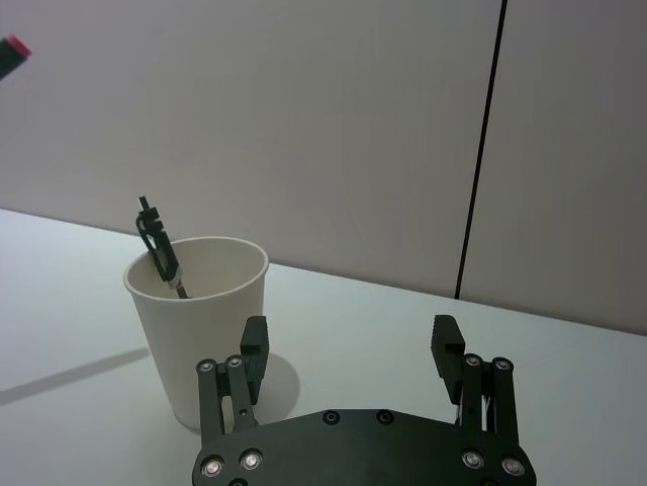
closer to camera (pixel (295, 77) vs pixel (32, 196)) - pixel (295, 77)
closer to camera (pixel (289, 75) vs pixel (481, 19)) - pixel (481, 19)
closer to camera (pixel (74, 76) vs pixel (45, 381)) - pixel (45, 381)
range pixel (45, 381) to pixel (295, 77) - 35.7 cm
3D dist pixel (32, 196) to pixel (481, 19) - 70.3 cm
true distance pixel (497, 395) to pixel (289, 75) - 37.3 cm
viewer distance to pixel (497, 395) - 14.3 cm
